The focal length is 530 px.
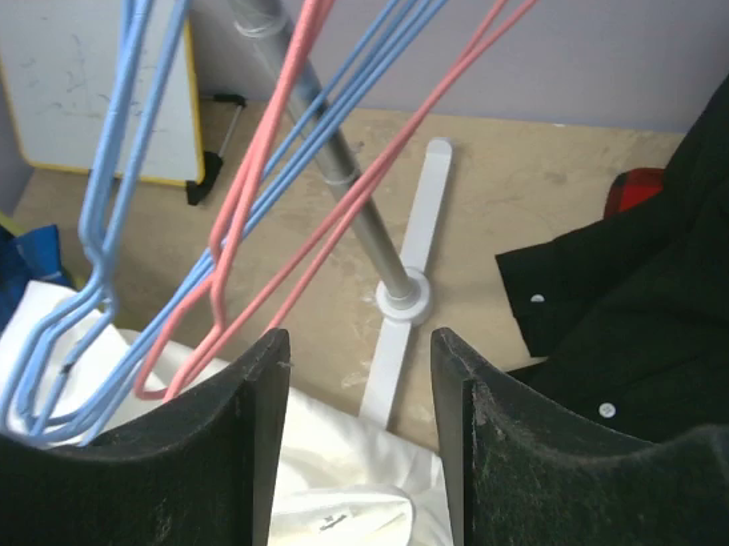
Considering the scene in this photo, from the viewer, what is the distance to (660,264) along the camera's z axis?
1.328 ft

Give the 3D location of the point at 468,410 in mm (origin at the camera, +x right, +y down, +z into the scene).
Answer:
(19, 25, 96)

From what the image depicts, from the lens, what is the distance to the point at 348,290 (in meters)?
0.569

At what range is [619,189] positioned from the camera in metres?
0.532

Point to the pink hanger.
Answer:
(375, 171)

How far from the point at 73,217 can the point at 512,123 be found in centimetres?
57.3

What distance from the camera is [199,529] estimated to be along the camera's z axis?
0.221 ft

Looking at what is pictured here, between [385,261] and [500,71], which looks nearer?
[385,261]

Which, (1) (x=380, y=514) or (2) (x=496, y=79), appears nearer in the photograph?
(1) (x=380, y=514)

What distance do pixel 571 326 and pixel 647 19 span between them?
0.275m

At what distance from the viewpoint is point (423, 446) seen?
0.494m

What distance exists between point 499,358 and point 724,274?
20.4cm

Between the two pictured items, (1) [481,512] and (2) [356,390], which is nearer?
(1) [481,512]

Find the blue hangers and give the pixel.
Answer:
[96, 203]

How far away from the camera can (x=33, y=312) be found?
0.426 metres

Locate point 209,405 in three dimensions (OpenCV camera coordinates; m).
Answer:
(-0.027, 0.023, 0.089)

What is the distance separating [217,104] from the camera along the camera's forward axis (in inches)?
27.96

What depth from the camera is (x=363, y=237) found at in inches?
15.54

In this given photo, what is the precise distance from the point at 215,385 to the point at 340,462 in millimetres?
368
